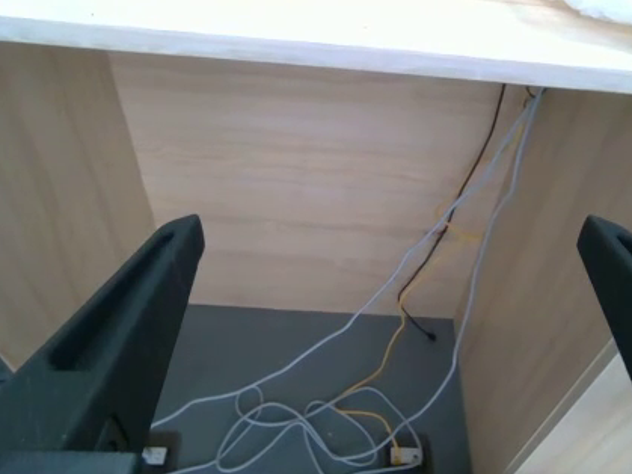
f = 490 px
Q: Could you estimate how far the spot at 42,71 is from the camera (cm)?
A: 72.8
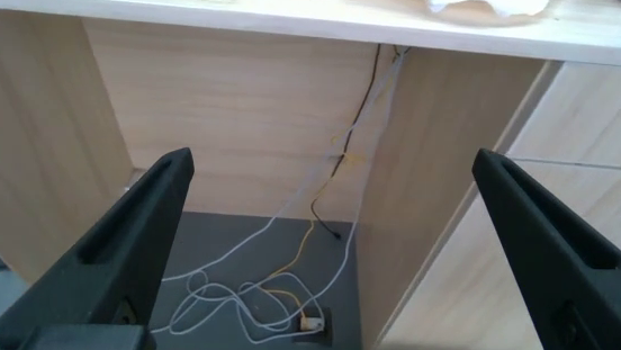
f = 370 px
Q: Could you estimate how far the spot at 380,60 is from the camera (cm)?
A: 87.5
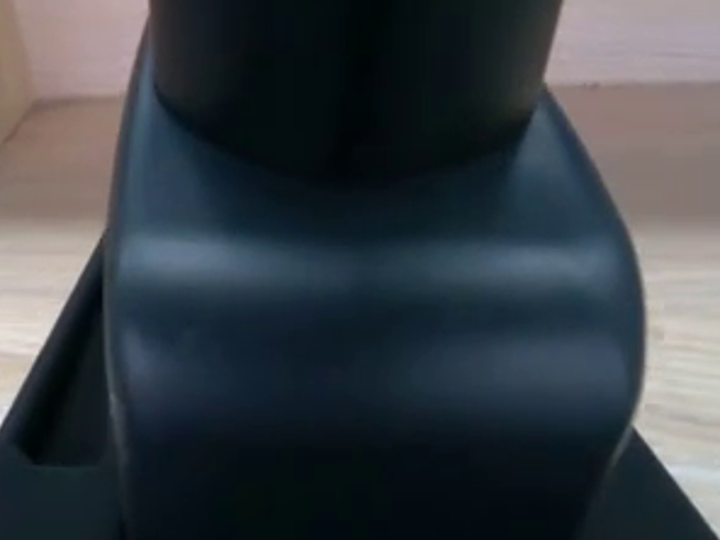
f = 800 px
Q: Could you estimate how far the spot at 672,271 is from the camera (cm)?
A: 32.4
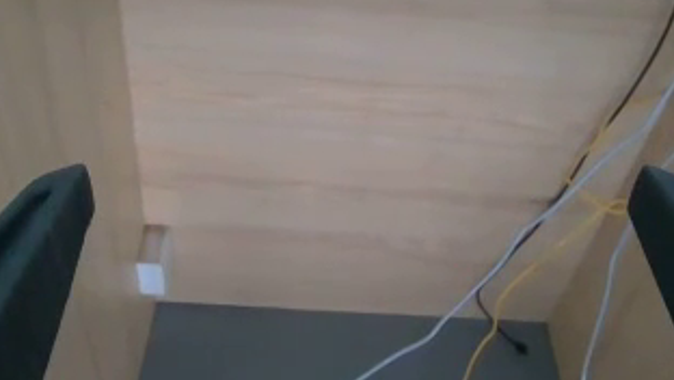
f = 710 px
Q: Could you estimate how far the spot at 398,121 is from the camera (cm)?
A: 101.6
